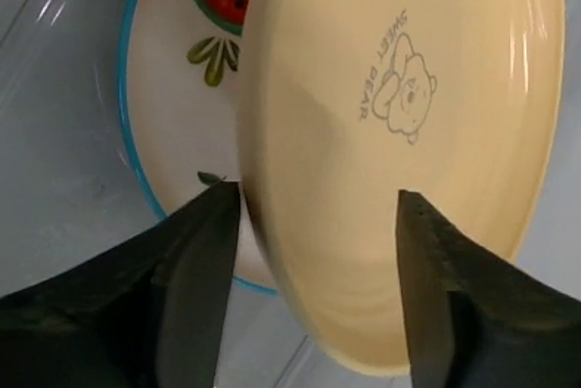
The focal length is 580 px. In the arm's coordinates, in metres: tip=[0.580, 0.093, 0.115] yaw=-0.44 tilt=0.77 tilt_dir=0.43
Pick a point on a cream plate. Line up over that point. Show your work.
Cream plate: pixel (179, 53)
Going straight down, the gripper lands at: (288, 179)
Error right in the image ≈ -0.007 m
Error up in the image ≈ 0.025 m
Image right, in the arm's axes = (cos(yaw), sin(yaw)) = (cos(-0.44), sin(-0.44)) = (0.905, -0.426)
Image up, in the arm's axes = (-sin(yaw), cos(yaw)) = (0.426, 0.905)
Move = error right × image right + error up × image up = -0.007 × (0.905, -0.426) + 0.025 × (0.426, 0.905) = (0.004, 0.026) m
Goal = tip + move = (0.580, 0.093) + (0.004, 0.026) = (0.584, 0.119) m
Length of the move = √(0.004² + 0.026²) = 0.026 m
Lined up before the move (within 0.02 m)? 0.026 ≥ 0.02, so no
